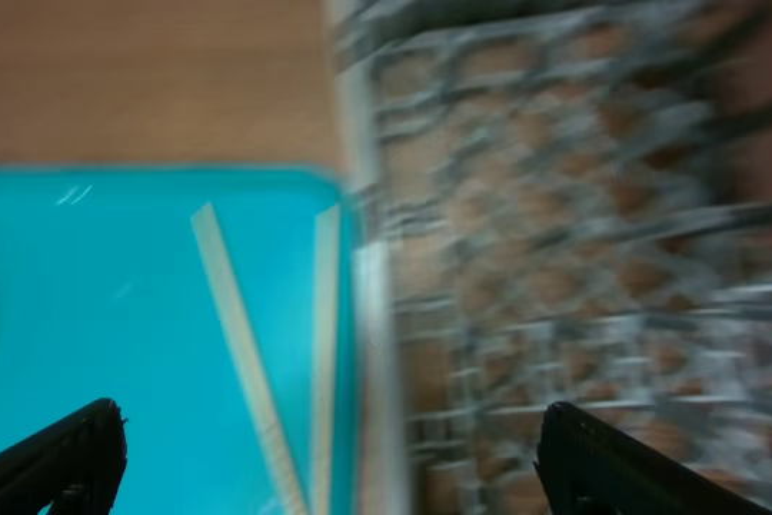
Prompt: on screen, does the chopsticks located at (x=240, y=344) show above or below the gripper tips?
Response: above

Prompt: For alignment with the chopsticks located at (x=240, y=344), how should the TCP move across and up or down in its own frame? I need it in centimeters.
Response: left: 6.6, down: 12.7

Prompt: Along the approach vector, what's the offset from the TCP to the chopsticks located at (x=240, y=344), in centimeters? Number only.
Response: 20.7

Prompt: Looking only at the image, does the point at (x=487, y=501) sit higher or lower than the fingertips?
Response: lower

